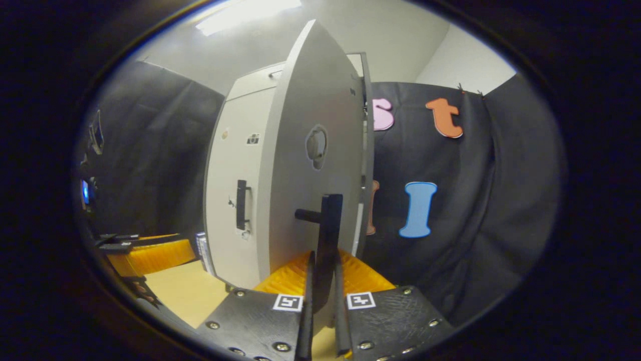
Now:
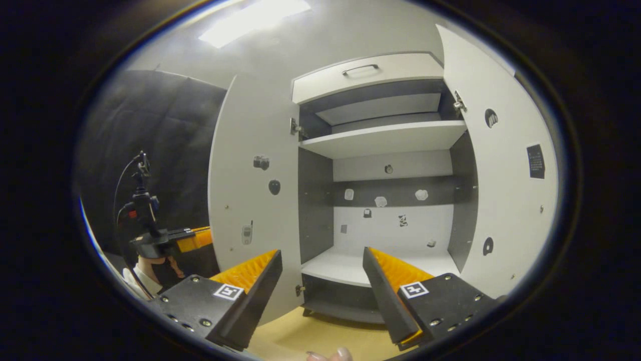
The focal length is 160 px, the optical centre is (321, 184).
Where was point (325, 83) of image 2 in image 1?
[254, 83]
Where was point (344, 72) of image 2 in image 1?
[270, 74]
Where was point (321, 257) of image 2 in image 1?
hidden
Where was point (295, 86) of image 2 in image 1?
[235, 84]
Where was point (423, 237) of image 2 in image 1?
hidden
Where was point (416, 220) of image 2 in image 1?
hidden
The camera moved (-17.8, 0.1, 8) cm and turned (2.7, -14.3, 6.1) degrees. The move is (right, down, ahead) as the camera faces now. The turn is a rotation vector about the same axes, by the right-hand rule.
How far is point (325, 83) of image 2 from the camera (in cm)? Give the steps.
Match in image 1: (254, 83)
Lens distortion: too large to triangulate
Depth: about 42.1 cm
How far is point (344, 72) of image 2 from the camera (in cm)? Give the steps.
Match in image 1: (270, 74)
Lens distortion: too large to triangulate
Depth: about 38.1 cm
